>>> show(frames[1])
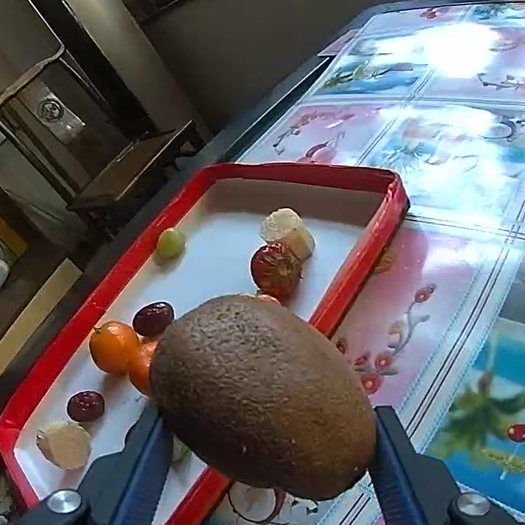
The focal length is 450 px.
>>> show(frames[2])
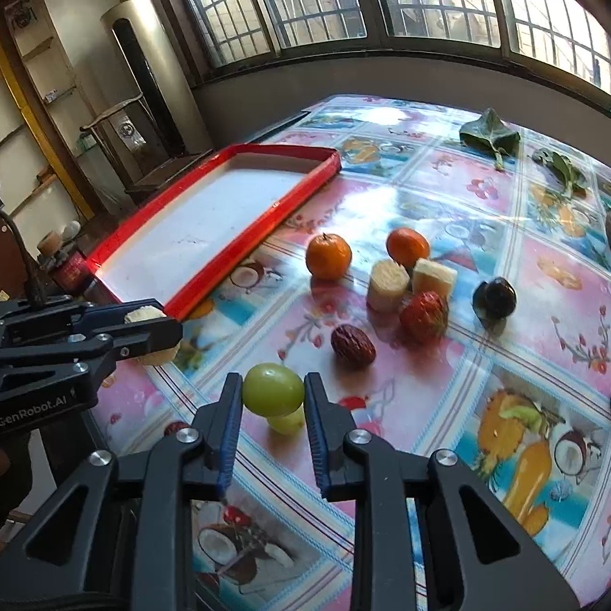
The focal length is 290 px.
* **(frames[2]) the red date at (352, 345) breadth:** 2 centimetres
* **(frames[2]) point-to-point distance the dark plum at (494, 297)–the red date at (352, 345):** 10 centimetres
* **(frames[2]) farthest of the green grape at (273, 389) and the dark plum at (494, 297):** the dark plum
